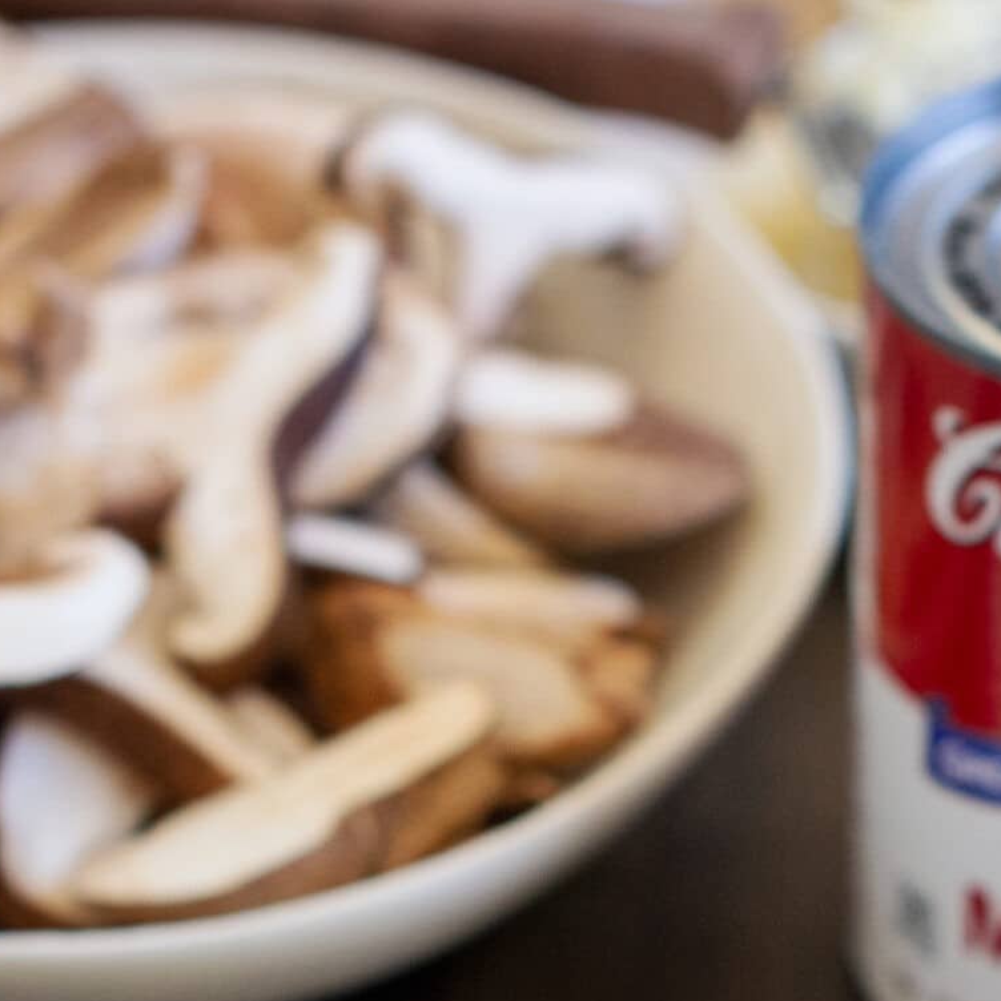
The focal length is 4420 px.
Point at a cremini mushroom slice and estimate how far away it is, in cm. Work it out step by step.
Pixel: (262, 454)
Endpoints: (192, 667), (344, 220)
Size in the image = sqrt((344 - 192)^2 + (667 - 220)^2) = 472 px
Actual size ≈ 5.6 cm
Distance from the camera = focal length * actual size / size in the image = 4420 * 5.6 / 472 = 52.4 cm
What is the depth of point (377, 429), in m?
0.541
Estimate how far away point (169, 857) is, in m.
0.498
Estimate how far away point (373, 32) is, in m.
0.621
